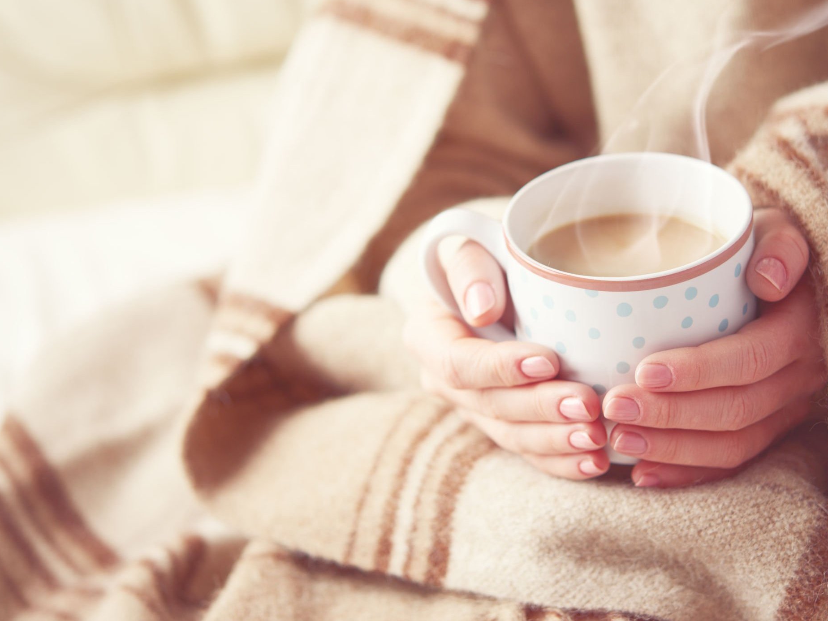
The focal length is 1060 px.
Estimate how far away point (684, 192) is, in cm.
42.1
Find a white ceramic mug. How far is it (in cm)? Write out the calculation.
Location: (624, 302)
Endpoints: (429, 277), (750, 256)
Apparent span = √((750 − 429)² + (277 − 256)²) = 322 px
Actual span ≈ 11.7 cm
Distance from the camera = focal length × actual span / apparent span = 1060 × 11.7 / 322 = 38.5 cm
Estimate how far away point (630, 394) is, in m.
0.378
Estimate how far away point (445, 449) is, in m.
0.460
